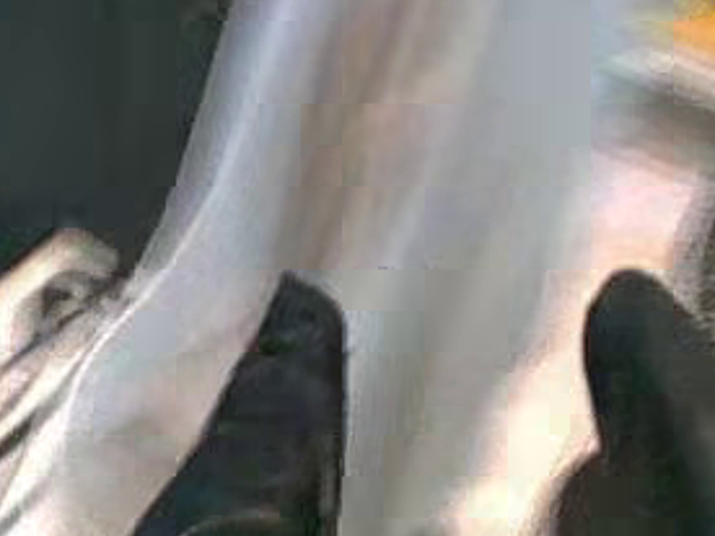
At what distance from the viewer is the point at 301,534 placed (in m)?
0.070

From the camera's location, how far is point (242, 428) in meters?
0.079

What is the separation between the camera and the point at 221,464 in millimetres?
75

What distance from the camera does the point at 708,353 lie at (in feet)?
0.303

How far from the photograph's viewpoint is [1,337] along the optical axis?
1133mm
